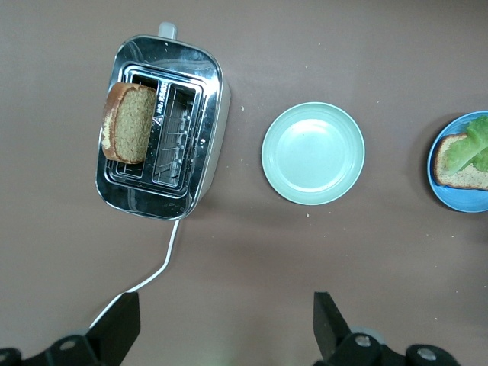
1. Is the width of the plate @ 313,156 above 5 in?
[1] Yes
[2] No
[1]
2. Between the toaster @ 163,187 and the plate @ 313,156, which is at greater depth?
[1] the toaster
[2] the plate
[2]
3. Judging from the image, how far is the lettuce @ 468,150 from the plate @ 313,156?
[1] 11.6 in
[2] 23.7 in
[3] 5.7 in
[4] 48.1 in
[1]
